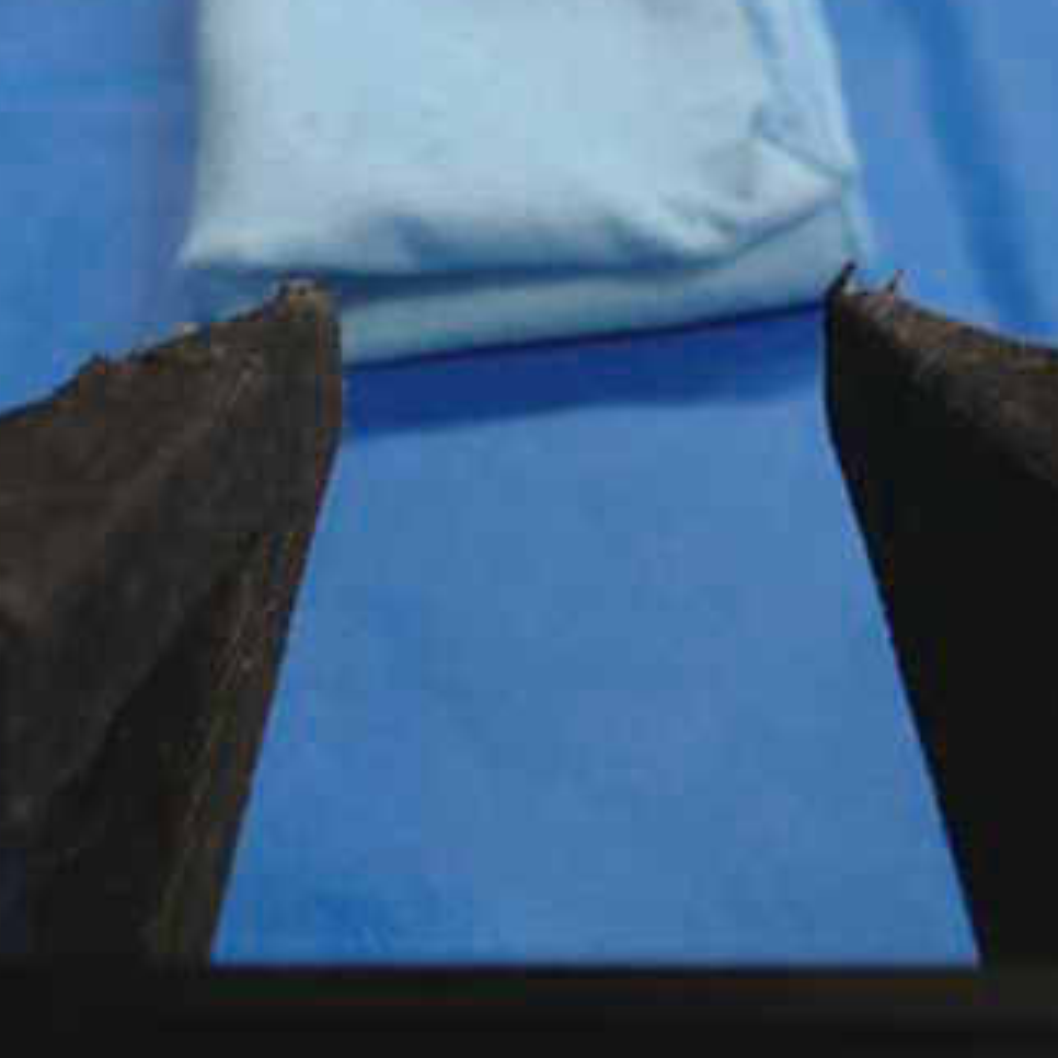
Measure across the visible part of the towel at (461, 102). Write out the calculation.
Actual span ≈ 14.1 cm
Edge pixels: (199, 121), (838, 76)
Span in the image = √((838 − 199)² + (121 − 76)²) = 641 px
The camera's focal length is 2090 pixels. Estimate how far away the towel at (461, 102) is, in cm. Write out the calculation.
Depth = focal length × actual span / span in the image = 2090 × 14.1 / 641 = 46.0 cm
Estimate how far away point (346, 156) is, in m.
0.424
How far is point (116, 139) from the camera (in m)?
0.484
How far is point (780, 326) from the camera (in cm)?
42.4
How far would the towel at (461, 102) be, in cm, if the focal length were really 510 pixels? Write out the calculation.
Depth = focal length × actual span / span in the image = 510 × 14.1 / 641 = 11.2 cm
